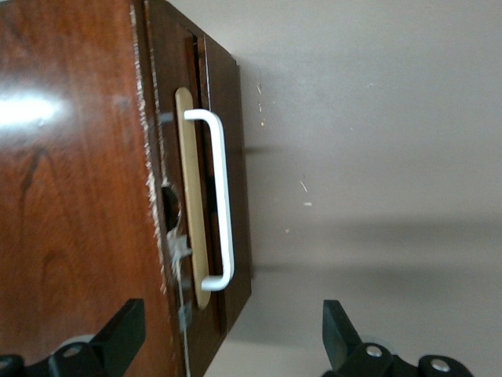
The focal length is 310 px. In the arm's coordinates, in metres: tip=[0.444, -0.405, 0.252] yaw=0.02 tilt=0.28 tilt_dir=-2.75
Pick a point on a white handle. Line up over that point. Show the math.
White handle: pixel (212, 283)
Going straight down, the gripper lands at: (296, 202)
Offset right in the picture ≈ -0.056 m
Offset up in the picture ≈ -0.041 m
Picture right, in the arm's axes = (cos(yaw), sin(yaw)) = (cos(0.02), sin(0.02)) = (1.000, 0.020)
Picture up, in the arm's axes = (-sin(yaw), cos(yaw)) = (-0.020, 1.000)
Move = offset right · picture right + offset up · picture up = -0.056 · (1.000, 0.020) + (-0.041) · (-0.020, 1.000) = (-0.055, -0.042) m
Target = tip + move = (0.444, -0.405) + (-0.055, -0.042) = (0.389, -0.447) m
Distance to move = √((-0.055)² + (-0.042)²) = 0.069 m
Lined up already (within 0.02 m)? 0.069 ≥ 0.02, so no
